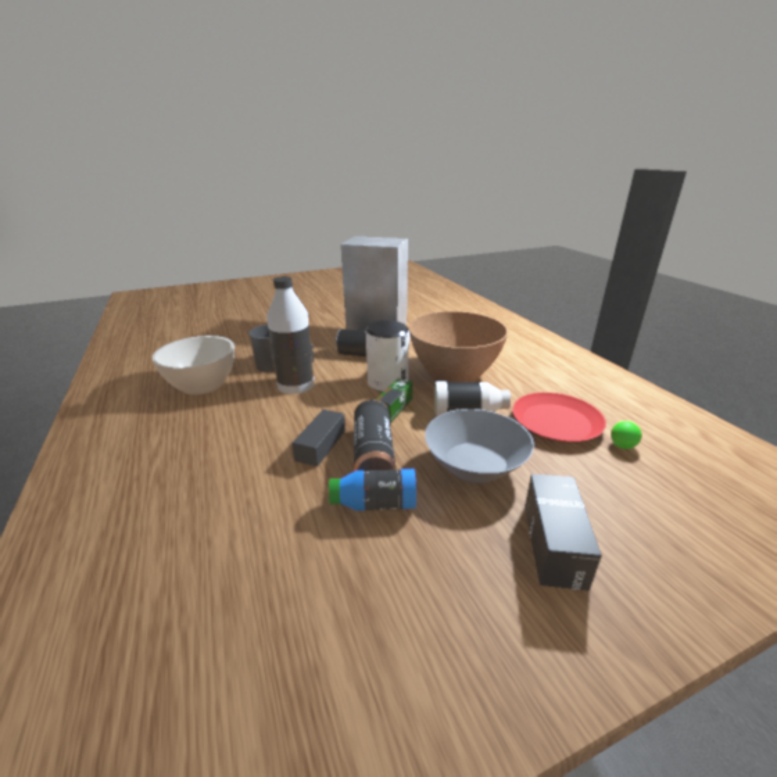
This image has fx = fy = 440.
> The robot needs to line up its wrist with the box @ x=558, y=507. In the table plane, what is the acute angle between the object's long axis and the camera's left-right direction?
83 degrees.
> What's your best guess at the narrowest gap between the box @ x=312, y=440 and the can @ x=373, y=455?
0.013 m.
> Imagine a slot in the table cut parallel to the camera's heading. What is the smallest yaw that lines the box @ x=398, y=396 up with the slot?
27 degrees.
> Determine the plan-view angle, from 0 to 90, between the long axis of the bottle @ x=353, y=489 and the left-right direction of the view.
2 degrees.
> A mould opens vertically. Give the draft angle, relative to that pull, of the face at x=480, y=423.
36 degrees.
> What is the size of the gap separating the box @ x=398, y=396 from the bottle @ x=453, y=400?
0.040 m.
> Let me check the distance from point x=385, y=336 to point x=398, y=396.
0.103 m.
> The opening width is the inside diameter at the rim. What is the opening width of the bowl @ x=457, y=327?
0.169 m.
